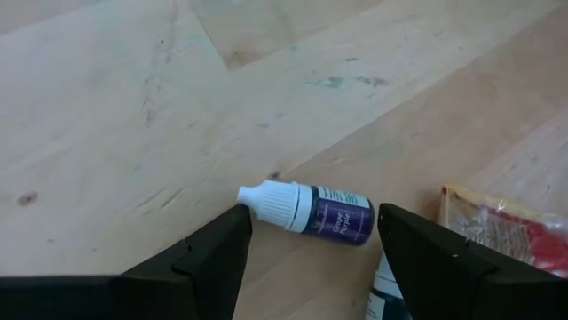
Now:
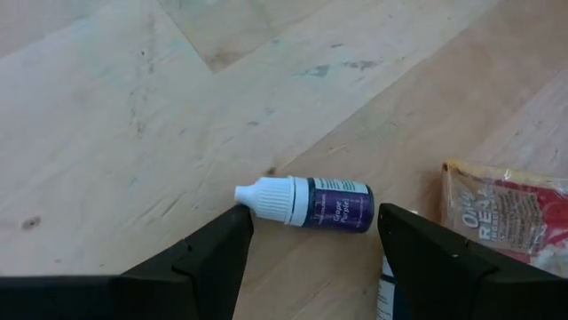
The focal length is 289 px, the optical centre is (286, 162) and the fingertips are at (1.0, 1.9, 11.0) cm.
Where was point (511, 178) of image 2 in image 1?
[505, 208]
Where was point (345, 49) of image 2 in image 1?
[360, 64]
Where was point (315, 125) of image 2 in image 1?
[323, 135]
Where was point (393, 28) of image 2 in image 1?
[407, 51]
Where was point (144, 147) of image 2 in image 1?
[151, 136]
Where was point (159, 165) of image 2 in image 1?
[163, 157]
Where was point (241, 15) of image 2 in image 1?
[265, 18]
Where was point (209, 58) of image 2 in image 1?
[226, 55]
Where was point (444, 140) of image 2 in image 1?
[444, 165]
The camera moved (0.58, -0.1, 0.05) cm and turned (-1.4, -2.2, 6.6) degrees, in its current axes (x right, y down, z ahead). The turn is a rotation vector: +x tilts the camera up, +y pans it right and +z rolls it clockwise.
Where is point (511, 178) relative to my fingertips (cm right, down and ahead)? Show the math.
Same point in image 1: (505, 208)
Lens distortion: small
Corrected for the turn = (505, 208) rotated by (1.4, 2.2, -6.6) degrees = (526, 175)
Parallax in x = 526 - 511 = 15 px
Pixels from centre = 526 - 286 = 240 px
Depth = (focal length * move right - pixels from centre * move ahead) / parallax = (289 * 0.58 - 240 * 0.05) / 15 = (167.62 - 12) / 15 = 155.62 / 15 = 10.4 cm
Right of the camera = (x - centre x) * depth / focal length = (511 - 286) * 10.4 / 289 = 8.1 cm
Down from the camera = (y - centre y) * depth / focal length = (178 - 162) * 10.4 / 289 = 0.6 cm
Offset = (right, down, depth) - fingertips = (8.1, 0.6, 10.4) - (1.0, 1.9, 11.0) = (7.1, -1.3, -0.6) cm
Would the fingertips close on that exact spot? no
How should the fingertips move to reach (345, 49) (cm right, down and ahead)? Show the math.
Same point in image 1: (360, 64)
Lens distortion: small
Corrected for the turn = (360, 64) rotated by (1.4, 2.2, -6.6) degrees = (360, 46)
Parallax in x = 360 - 345 = 15 px
Pixels from centre = 360 - 286 = 74 px
Depth = (focal length * move right - pixels from centre * move ahead) / parallax = (289 * 0.58 - 74 * 0.05) / 15 = (167.62 - 3.7) / 15 = 163.92 / 15 = 10.9 cm
Right of the camera = (x - centre x) * depth / focal length = (345 - 286) * 10.9 / 289 = 2.2 cm
Down from the camera = (y - centre y) * depth / focal length = (49 - 162) * 10.9 / 289 = -4.3 cm
Offset = (right, down, depth) - fingertips = (2.2, -4.3, 10.9) - (1.0, 1.9, 11.0) = (1.2, -6.2, -0.1) cm
Would the fingertips close on that exact spot? no
